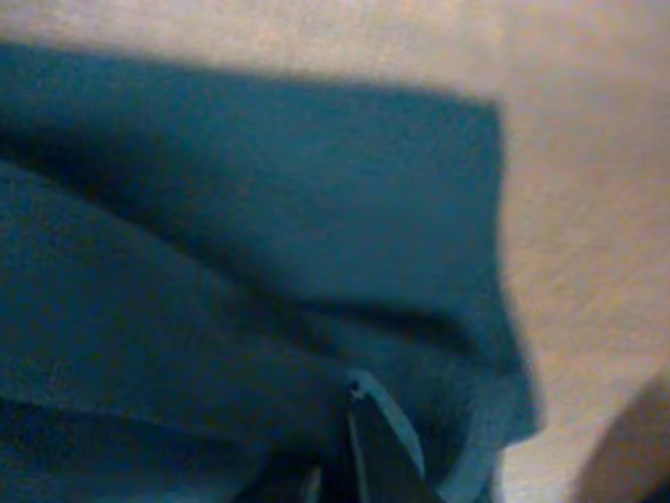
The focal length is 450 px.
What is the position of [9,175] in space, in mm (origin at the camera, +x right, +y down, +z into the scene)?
(-85, -20, 117)

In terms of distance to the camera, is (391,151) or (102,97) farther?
(391,151)

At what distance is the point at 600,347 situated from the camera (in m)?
0.18

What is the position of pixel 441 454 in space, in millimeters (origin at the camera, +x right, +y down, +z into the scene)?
(35, 67, 149)

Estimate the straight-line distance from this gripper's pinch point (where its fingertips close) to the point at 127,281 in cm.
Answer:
6.8

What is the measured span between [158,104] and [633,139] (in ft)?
0.71

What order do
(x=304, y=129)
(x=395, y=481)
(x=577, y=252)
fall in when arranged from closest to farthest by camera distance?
(x=395, y=481)
(x=304, y=129)
(x=577, y=252)

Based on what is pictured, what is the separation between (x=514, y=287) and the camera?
0.18 metres

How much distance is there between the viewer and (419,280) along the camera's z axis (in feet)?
0.53

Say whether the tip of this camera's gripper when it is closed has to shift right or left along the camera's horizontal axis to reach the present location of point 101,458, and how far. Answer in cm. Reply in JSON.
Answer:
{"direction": "left", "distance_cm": 6.1}

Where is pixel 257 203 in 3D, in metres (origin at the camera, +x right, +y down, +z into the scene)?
(-0.025, -0.016, 0.147)

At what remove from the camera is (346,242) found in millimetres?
155

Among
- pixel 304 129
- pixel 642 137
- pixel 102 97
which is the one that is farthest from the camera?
pixel 642 137

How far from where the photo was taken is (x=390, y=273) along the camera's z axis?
0.518 feet

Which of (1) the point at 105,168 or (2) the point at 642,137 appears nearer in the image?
(1) the point at 105,168

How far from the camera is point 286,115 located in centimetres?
15.7

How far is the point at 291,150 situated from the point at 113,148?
0.06 m

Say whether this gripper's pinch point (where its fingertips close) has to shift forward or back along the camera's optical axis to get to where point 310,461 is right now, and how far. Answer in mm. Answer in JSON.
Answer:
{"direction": "back", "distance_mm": 32}

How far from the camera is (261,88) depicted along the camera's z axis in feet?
0.51

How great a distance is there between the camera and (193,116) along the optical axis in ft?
0.48

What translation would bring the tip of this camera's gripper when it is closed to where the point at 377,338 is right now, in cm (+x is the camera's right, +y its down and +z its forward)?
(1.4, -0.5, 5.6)

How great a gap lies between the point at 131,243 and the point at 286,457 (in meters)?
0.09

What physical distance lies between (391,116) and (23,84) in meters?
0.12

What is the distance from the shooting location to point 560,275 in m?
0.18

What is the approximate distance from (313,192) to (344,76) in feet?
0.16

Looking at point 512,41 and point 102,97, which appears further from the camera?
point 512,41

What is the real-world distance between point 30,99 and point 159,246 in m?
0.06
